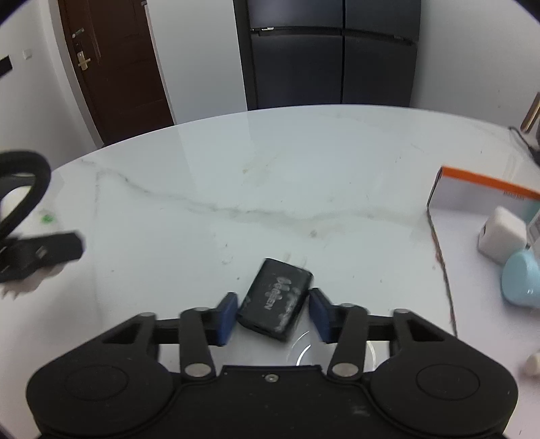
range the orange-edged box @ (473,192) to the black charger @ (275,299): 216 mm
line length the point at (142,200) to the point at (379,145): 293 mm
the point at (146,342) depth: 68 mm
the black charger @ (275,299) vs the orange-edged box @ (473,192) nearer: The black charger
the point at (379,145) depth (from camera): 288 mm
camera-to-point at (101,219) distance: 238 mm
